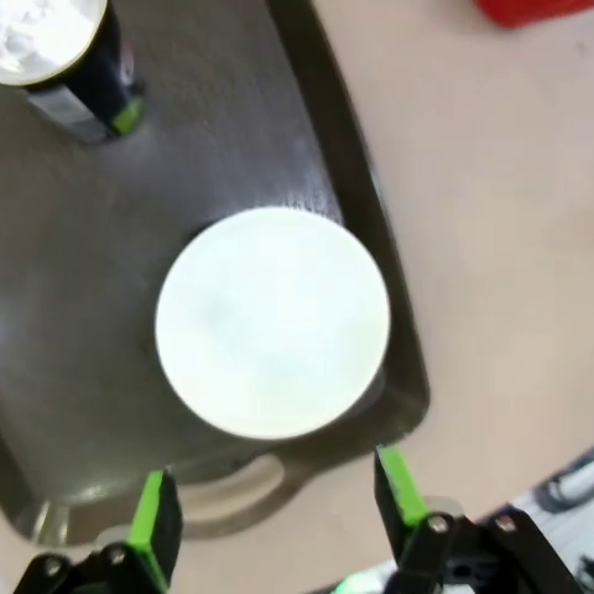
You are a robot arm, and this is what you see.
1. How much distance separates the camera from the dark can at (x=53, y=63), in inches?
4.6 in.
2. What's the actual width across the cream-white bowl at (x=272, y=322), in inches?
4.4 in.
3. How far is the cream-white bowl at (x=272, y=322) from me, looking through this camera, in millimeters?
208 mm.
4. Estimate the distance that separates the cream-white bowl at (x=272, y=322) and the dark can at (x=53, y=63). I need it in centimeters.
14.3 cm.
